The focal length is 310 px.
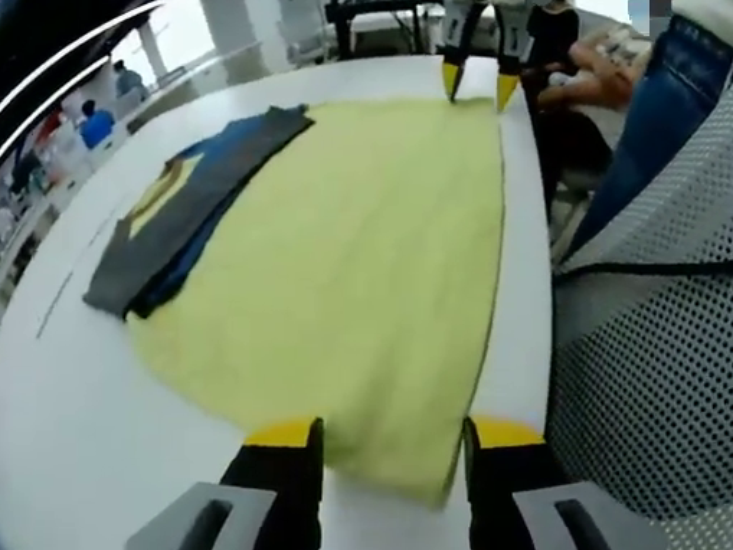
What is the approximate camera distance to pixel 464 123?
26.9 centimetres

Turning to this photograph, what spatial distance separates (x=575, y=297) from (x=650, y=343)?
5.9 centimetres

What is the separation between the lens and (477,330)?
14.0 centimetres

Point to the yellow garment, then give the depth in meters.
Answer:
(349, 252), 0.188 meters

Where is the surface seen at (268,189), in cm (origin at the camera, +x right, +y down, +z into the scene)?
(-8.8, -7.6, 25.5)

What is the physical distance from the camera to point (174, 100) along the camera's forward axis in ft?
7.090

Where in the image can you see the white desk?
[78,412]

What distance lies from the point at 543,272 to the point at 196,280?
0.765ft

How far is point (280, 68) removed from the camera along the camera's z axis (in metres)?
3.130

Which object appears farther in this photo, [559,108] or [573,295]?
[559,108]

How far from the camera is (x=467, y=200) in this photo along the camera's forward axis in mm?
196

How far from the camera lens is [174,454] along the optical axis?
0.420ft

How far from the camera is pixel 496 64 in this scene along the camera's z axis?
414 mm

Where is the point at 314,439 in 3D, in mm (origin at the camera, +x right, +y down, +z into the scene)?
(-19, 56, 93)

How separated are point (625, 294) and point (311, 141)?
302mm

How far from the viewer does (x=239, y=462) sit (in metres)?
0.074

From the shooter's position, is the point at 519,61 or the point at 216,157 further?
the point at 216,157

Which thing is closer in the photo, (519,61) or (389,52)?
(519,61)

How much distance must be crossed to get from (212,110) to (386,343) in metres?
0.660
